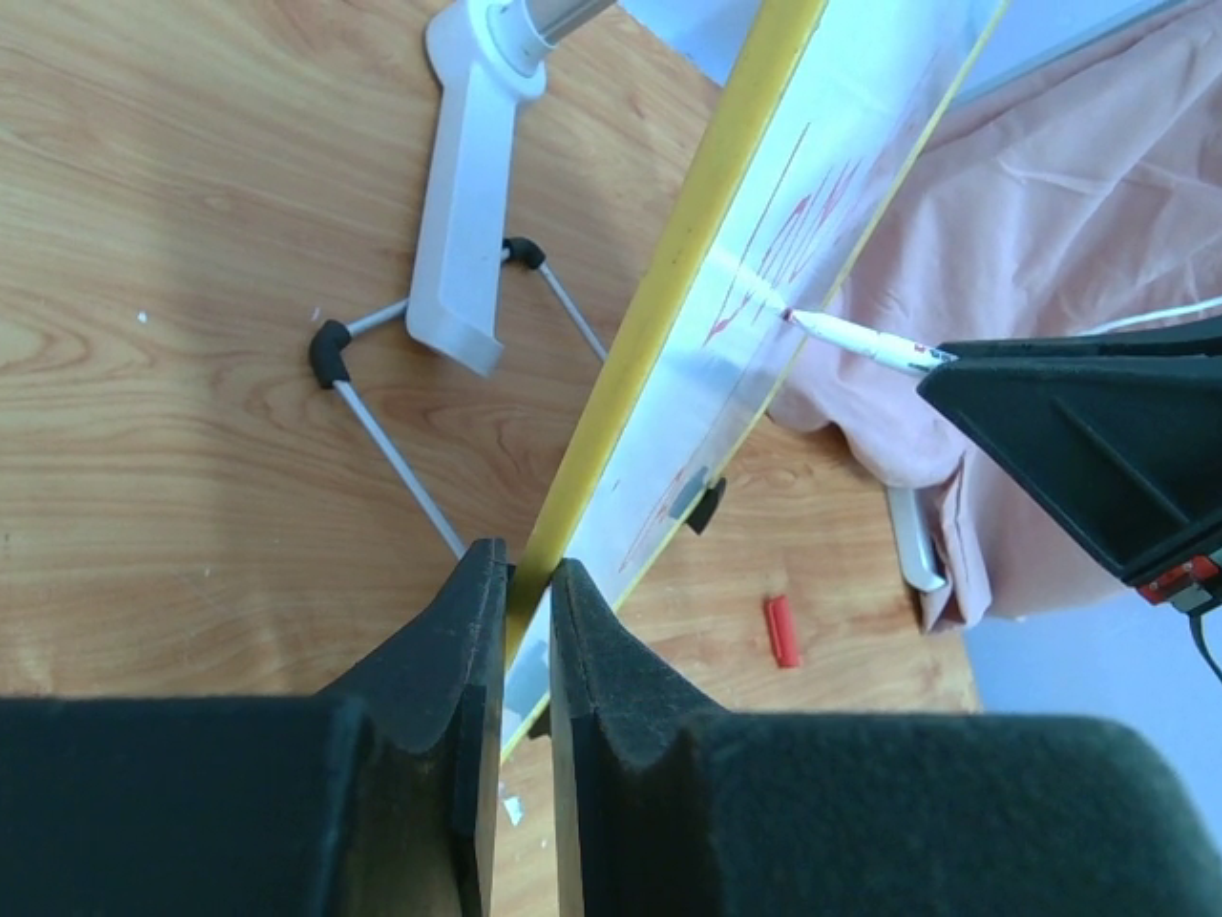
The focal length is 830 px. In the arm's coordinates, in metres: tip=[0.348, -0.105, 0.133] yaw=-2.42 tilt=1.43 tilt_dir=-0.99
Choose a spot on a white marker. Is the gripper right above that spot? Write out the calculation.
White marker: at (902, 354)
Going straight down, the gripper lands at: (204, 681)
Offset right in the image ≈ 0.127 m
Offset up in the image ≈ 0.100 m
Image right, in the arm's axes = (cos(yaw), sin(yaw)) = (cos(-2.42), sin(-2.42)) = (-0.751, -0.661)
Image up, in the arm's axes = (-sin(yaw), cos(yaw)) = (0.661, -0.751)
Move = offset right × image right + offset up × image up = 0.127 × (-0.751, -0.661) + 0.100 × (0.661, -0.751) = (-0.029, -0.159) m
Target = tip + move = (0.348, -0.105) + (-0.029, -0.159) = (0.319, -0.264) m
Length of the move = √((-0.029)² + (-0.159)²) = 0.162 m
Lined up (within 0.02 m)? 0.162 ≥ 0.02, so no
